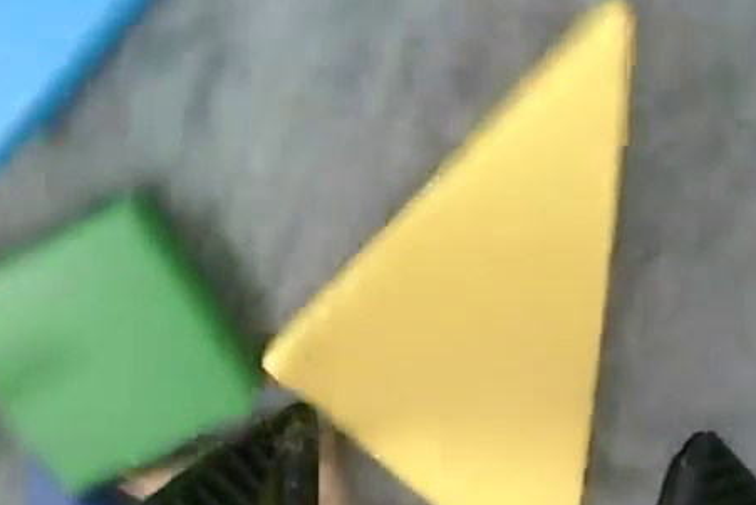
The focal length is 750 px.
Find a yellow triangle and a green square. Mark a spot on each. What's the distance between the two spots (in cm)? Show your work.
Yellow triangle: at (493, 307), depth ≈ 10.5 cm
Green square: at (91, 341), depth ≈ 10.9 cm
Difference in the image plane ≈ 5.7 cm
Depth difference = 10.9 − 10.5 = 0.4 cm
Total distance = √(difference in the image plane² + depth difference²) = √(5.7² + 0.4²) = 5.7 cm
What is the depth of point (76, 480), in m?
0.12
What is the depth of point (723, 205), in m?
0.10
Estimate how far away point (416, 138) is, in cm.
10.2
